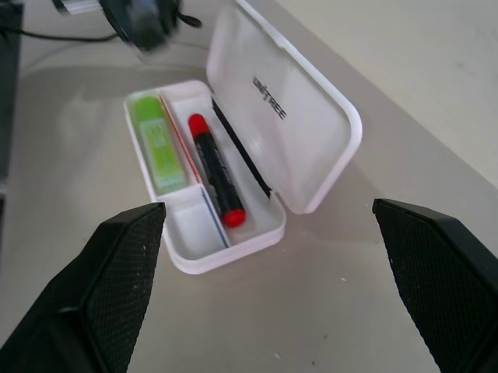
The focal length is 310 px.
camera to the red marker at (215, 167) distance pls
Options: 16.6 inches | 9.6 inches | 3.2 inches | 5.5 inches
9.6 inches
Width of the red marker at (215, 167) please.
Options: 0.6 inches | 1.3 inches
0.6 inches
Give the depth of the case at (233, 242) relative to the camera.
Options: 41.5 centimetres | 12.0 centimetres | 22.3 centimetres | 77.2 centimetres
22.3 centimetres
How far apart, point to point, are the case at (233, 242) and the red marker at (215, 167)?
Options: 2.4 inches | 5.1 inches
2.4 inches
